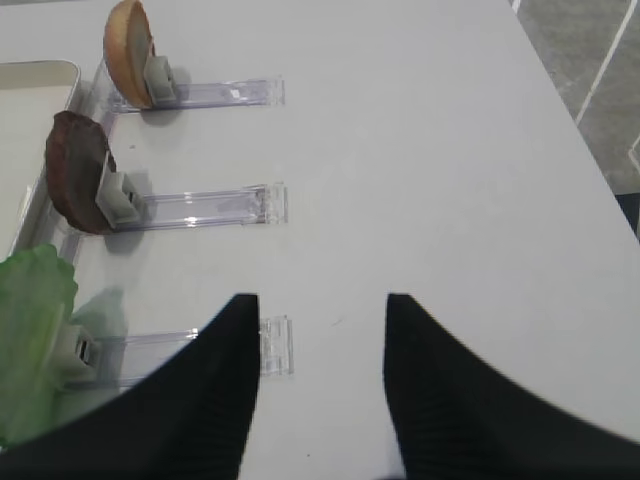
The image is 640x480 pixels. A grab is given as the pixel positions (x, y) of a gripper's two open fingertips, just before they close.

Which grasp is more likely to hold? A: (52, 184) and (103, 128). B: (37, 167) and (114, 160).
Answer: B

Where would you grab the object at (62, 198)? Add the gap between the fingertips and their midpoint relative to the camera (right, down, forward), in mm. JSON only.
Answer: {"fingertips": [[37, 157], [121, 152]], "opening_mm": 60, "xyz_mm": [-179, -51, 361]}

